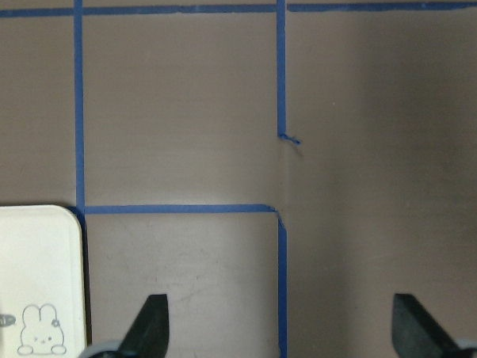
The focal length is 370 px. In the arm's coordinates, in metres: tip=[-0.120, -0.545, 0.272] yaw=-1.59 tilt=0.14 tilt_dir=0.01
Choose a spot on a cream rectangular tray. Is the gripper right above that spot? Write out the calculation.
Cream rectangular tray: at (36, 279)
Going straight down, the gripper lands at: (269, 223)
Gap right in the picture ~ -0.281 m
Gap up in the picture ~ -0.062 m
Picture right, in the arm's axes = (cos(yaw), sin(yaw)) = (cos(-1.59), sin(-1.59)) = (-0.019, -1.000)
Picture up, in the arm's axes = (-sin(yaw), cos(yaw)) = (1.000, -0.019)
Move = gap right * picture right + gap up * picture up = -0.281 * (-0.019, -1.000) + (-0.062) * (1.000, -0.019) = (-0.057, 0.282) m
Goal = tip + move = (-0.120, -0.545) + (-0.057, 0.282) = (-0.177, -0.263) m
Length of the move = sqrt((-0.057)**2 + 0.282**2) = 0.288 m
Lined up (within 0.02 m)? 0.288 >= 0.02, so no
